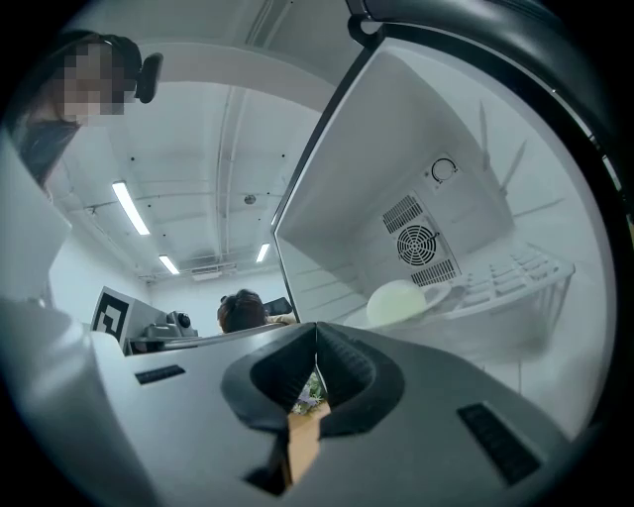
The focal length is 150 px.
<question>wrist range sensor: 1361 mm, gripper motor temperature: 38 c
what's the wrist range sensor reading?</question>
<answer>1361 mm</answer>
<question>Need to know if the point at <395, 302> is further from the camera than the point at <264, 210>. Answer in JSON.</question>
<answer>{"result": false}</answer>
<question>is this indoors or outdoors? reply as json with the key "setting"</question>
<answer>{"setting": "indoors"}</answer>
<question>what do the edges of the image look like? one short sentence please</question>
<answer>the corners are black and the view is curved, like a fisheye lens.</answer>
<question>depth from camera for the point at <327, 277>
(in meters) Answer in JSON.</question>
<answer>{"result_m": 0.34}</answer>
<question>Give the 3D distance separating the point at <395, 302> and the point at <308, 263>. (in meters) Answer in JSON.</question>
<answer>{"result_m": 0.21}</answer>
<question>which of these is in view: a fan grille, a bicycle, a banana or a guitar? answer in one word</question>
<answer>grille</answer>
